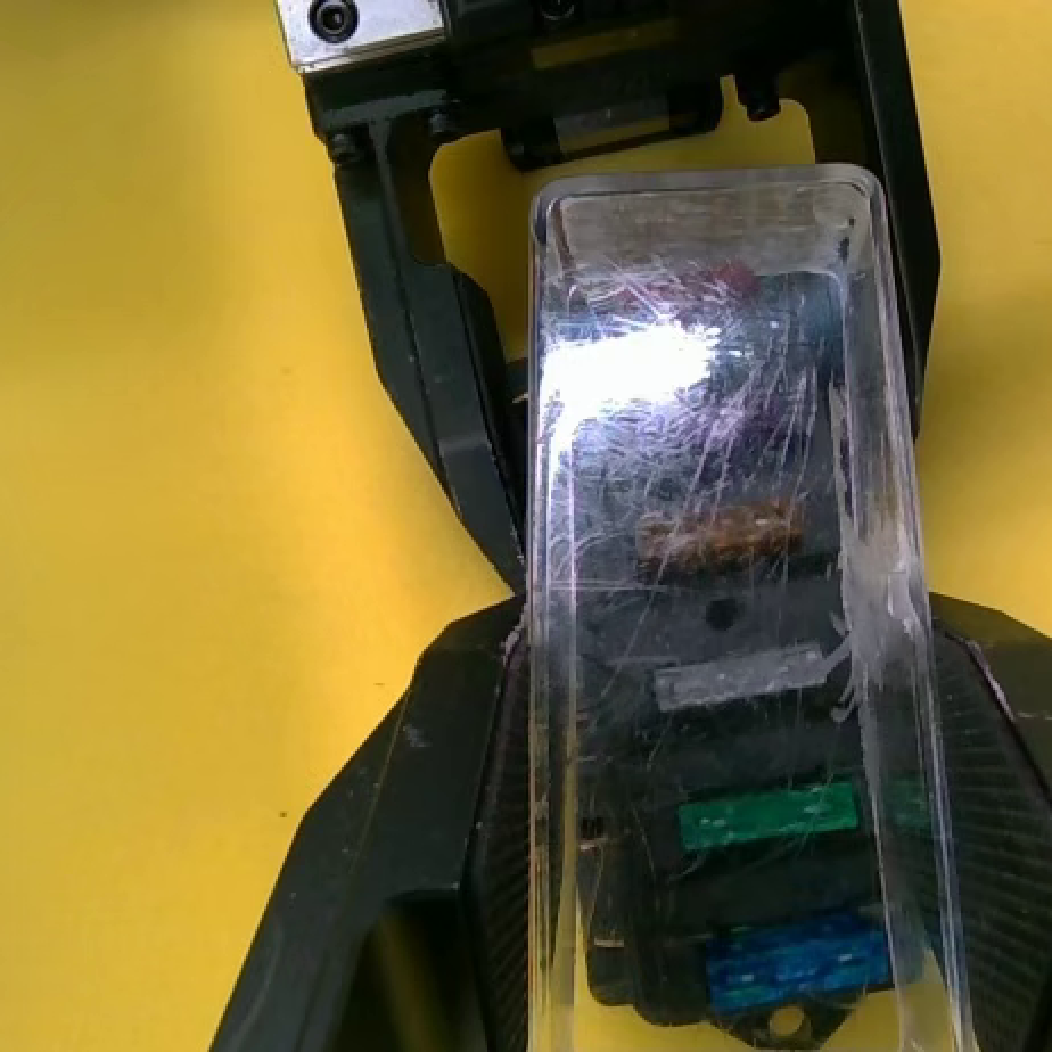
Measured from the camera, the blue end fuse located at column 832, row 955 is 84 mm away.
